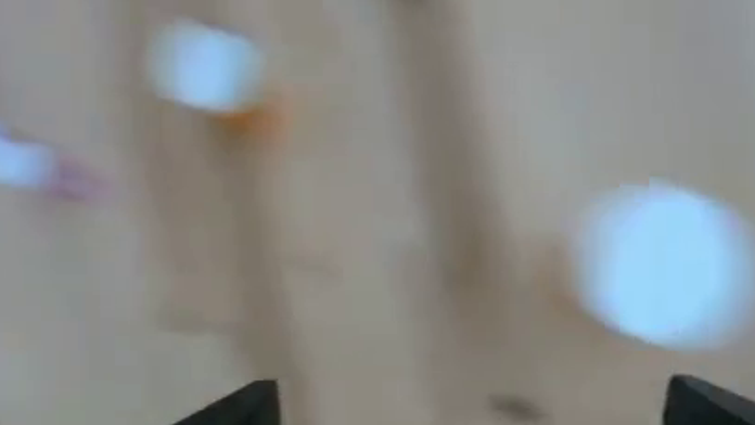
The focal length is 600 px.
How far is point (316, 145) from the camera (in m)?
0.387
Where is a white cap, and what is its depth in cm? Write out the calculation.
Pixel: (203, 60)
Endpoints: (195, 106), (216, 29)
Size in the image = sqrt((216 - 195)**2 + (106 - 29)**2) = 80 px
True size ~ 4.3 cm
Depth = focal length * true size / size in the image = 600 * 4.3 / 80 = 32.2 cm
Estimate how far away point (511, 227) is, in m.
0.383
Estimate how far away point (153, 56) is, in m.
0.390
